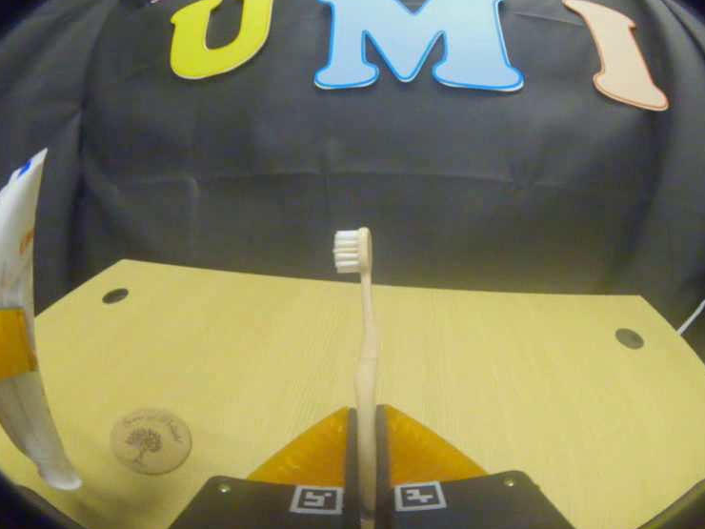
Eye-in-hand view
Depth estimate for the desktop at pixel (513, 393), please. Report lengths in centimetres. About 27.9 centimetres from the camera.
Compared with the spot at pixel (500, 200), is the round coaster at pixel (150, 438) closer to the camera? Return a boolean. True
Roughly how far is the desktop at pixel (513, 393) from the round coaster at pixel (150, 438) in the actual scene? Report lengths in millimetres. Roughly 383 millimetres.
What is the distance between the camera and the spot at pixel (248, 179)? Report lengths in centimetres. Estimated at 56.0 centimetres.
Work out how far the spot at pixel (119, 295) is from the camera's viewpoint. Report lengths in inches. Maybe 17.5 inches.
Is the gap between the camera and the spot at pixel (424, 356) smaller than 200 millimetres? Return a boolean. False
